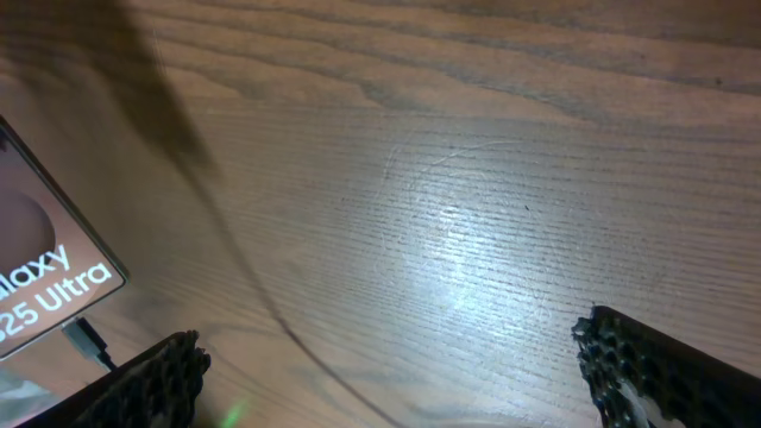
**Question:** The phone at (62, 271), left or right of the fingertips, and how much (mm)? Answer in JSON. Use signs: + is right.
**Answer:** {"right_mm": -173}

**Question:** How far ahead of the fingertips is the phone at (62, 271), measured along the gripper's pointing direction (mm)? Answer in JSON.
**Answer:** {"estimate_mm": 104}

